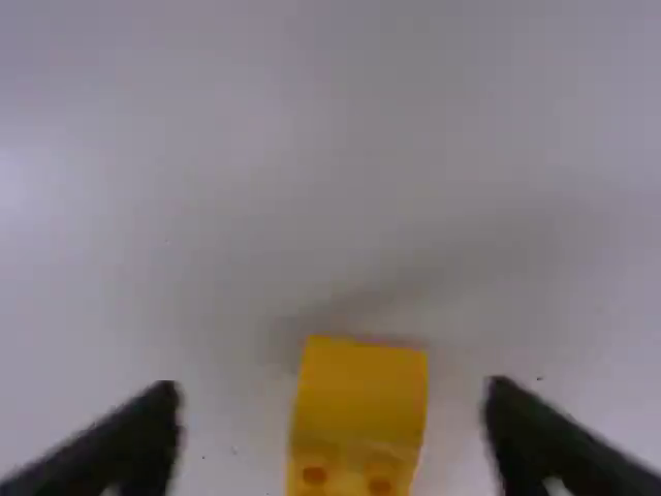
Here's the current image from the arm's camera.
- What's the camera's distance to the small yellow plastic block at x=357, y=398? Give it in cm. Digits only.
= 9.2
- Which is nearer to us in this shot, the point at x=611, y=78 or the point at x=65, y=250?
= point at x=611, y=78
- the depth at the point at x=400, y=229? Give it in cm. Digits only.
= 9.4
